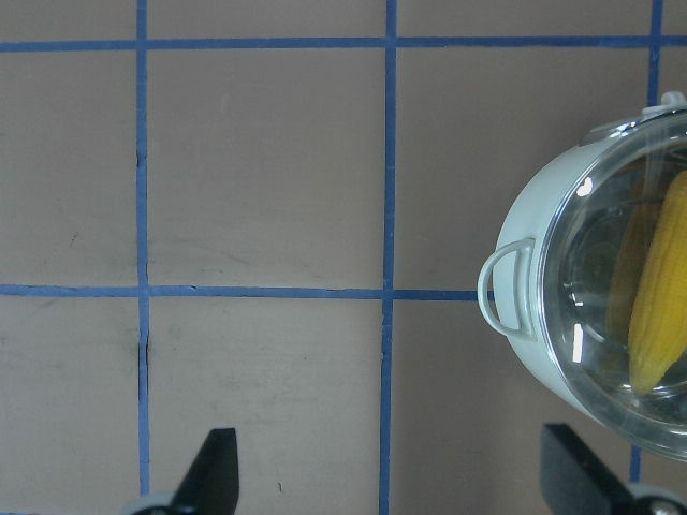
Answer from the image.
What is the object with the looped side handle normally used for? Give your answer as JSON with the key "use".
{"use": "cooking food"}

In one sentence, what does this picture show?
A white pot with a clear lid and a yellow corn-like item visible through it sits at the right of a greyish surface marked with a grid of blue lines, with dark gripper tips at the bottom edge.

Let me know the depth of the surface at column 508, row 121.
around 46.3 centimetres

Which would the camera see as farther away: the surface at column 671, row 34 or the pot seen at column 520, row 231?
the surface at column 671, row 34

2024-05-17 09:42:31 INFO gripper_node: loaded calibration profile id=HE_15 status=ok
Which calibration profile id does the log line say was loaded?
HE_15

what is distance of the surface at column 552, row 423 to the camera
around 47.4 centimetres

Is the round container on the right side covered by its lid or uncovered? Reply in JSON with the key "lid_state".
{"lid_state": "covered"}

